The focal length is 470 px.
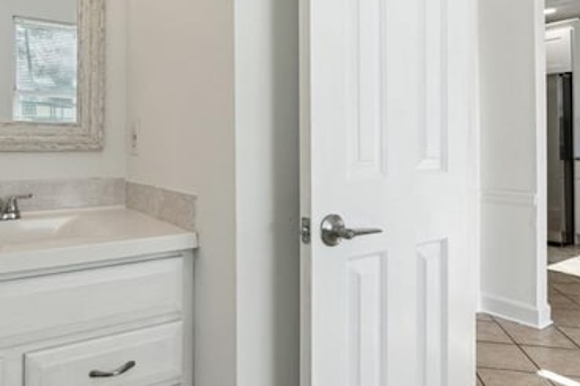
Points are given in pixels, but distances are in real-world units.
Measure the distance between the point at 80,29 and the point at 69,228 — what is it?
0.73 meters

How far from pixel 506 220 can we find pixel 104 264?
117 inches

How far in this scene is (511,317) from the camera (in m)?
3.45

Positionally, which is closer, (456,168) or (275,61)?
(275,61)

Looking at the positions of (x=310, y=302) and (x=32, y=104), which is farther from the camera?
(x=32, y=104)

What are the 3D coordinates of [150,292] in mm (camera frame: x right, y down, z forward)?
(-369, 261, 1213)

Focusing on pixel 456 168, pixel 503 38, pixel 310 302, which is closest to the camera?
pixel 310 302

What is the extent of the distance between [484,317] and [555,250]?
2745 mm

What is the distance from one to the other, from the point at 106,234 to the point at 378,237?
72 cm

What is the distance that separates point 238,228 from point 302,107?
324 millimetres

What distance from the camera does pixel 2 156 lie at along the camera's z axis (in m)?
1.48

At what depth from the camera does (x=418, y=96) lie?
1.38 m

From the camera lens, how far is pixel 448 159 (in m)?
1.49

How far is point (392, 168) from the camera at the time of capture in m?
1.32

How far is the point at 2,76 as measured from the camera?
147cm

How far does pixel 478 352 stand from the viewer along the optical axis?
9.65 ft

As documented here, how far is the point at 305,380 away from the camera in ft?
3.81

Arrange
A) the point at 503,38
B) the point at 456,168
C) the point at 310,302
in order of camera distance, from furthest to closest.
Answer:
the point at 503,38
the point at 456,168
the point at 310,302

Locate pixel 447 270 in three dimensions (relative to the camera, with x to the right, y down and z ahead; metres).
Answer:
(0.45, 0.22, 1.50)

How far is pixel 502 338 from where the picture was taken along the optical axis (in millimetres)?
3158

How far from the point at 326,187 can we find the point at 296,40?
1.36 feet

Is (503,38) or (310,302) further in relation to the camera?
(503,38)

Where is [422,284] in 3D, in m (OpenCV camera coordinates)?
(0.36, 0.26, 1.43)
